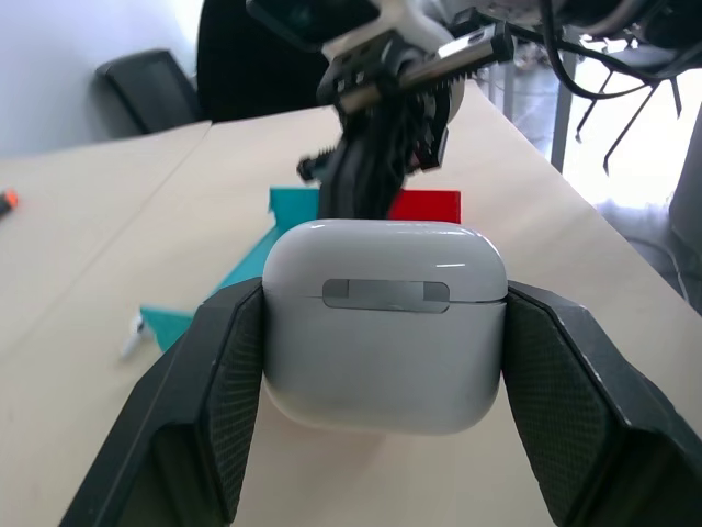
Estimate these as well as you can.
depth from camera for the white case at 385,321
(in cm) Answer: 8.7
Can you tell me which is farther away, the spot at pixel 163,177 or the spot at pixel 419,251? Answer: spot at pixel 163,177
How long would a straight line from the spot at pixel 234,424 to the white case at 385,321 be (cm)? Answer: 3.4
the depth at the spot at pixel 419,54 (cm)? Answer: 17.9
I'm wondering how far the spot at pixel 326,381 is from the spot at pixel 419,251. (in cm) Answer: 3.2
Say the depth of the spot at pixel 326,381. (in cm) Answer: 8.9
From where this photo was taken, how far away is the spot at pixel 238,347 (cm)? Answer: 7.6
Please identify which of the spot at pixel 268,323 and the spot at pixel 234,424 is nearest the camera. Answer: spot at pixel 234,424
